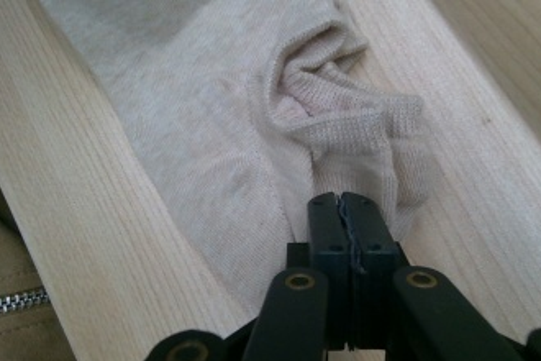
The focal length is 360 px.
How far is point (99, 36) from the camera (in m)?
0.14
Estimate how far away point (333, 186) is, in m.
0.11
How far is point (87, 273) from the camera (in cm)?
12.4
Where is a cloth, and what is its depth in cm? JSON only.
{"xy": [258, 130], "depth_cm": 11.5}
